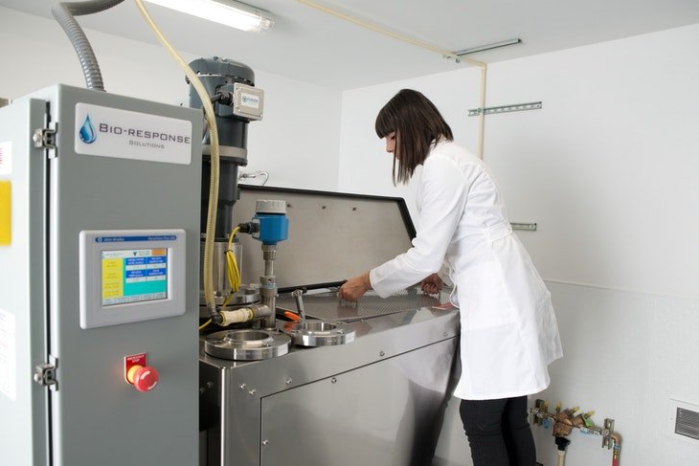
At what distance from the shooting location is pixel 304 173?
3223 mm

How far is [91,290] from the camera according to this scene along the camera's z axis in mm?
674

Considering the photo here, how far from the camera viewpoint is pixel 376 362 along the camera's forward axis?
1.17 meters

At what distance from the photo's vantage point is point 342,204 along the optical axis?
5.46 feet

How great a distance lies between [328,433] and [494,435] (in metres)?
0.55

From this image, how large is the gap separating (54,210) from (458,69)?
7.71 ft

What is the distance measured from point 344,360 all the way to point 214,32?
1.88 metres

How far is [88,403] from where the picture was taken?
69 cm

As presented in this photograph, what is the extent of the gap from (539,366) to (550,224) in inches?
41.8

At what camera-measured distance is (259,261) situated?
137 centimetres

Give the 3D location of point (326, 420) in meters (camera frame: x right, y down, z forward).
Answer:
(-0.05, 0.42, 1.06)

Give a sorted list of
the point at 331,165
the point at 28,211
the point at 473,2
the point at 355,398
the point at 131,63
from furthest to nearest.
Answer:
the point at 331,165
the point at 131,63
the point at 473,2
the point at 355,398
the point at 28,211

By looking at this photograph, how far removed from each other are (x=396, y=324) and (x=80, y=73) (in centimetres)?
219

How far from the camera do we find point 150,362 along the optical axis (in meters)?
0.75

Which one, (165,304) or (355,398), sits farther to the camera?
(355,398)

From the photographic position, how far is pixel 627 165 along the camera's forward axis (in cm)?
195

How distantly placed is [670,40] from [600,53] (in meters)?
0.26

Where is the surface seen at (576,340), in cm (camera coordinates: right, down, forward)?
(101, 47, 207)

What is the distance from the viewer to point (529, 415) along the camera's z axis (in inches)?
84.3

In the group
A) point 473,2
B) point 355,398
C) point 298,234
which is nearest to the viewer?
point 355,398

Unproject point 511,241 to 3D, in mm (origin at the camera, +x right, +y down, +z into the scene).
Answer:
(462, 25, 1343)

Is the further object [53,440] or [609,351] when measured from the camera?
[609,351]

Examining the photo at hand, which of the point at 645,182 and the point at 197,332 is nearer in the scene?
the point at 197,332
